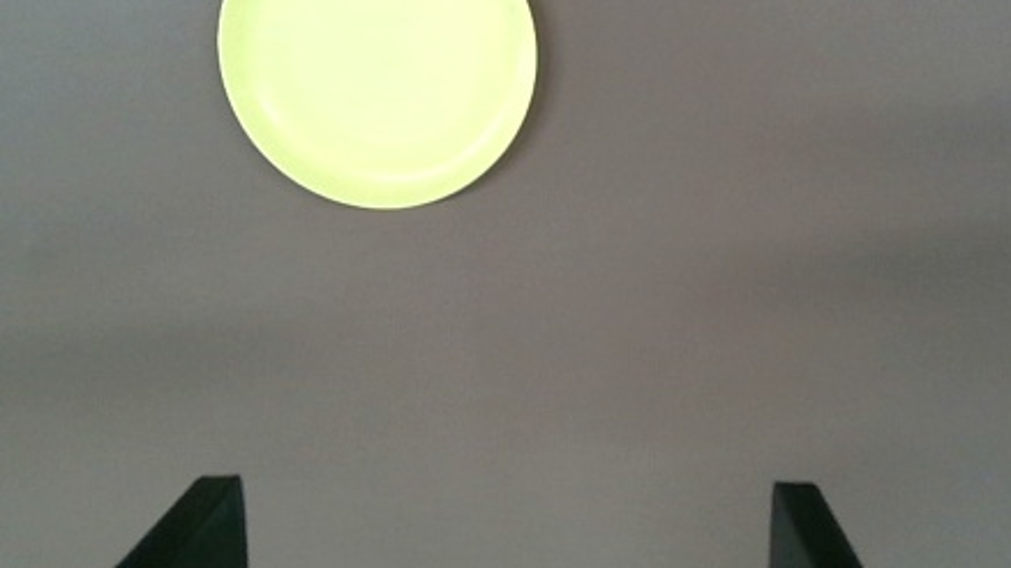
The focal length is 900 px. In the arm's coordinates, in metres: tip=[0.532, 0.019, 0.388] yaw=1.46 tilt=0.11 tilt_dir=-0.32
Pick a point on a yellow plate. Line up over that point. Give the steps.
Yellow plate: at (375, 19)
Going straight down, the gripper lands at: (567, 137)
Gap right in the image ~ -0.113 m
Gap up in the image ~ 0.072 m
Image right, in the arm's axes = (cos(yaw), sin(yaw)) = (cos(1.46), sin(1.46)) = (0.111, 0.994)
Image up, in the arm's axes = (-sin(yaw), cos(yaw)) = (-0.994, 0.111)
Move = gap right * image right + gap up * image up = -0.113 * (0.111, 0.994) + 0.072 * (-0.994, 0.111) = (-0.084, -0.104) m
New position = tip + move = (0.532, 0.019) + (-0.084, -0.104) = (0.448, -0.085) m
Length of the move = sqrt((-0.084)**2 + (-0.104)**2) = 0.134 m
Lined up already (within 0.02 m)? 0.134 >= 0.02, so no
